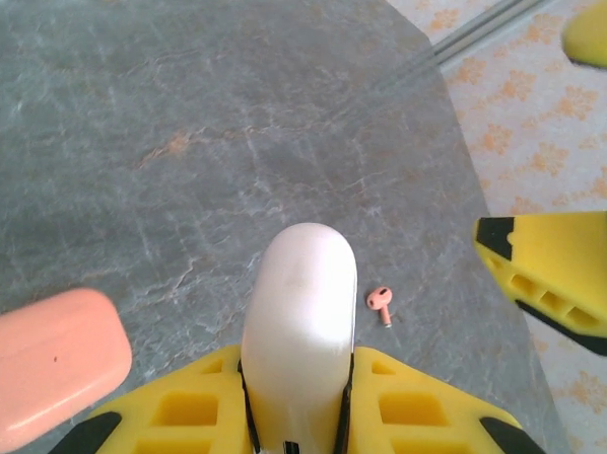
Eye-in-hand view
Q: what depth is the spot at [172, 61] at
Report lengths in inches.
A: That's 10.1 in.
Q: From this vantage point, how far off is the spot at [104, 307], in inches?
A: Approximately 6.4 in.
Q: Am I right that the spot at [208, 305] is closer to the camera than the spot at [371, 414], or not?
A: no
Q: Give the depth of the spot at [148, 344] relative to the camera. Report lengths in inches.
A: That's 7.4 in.
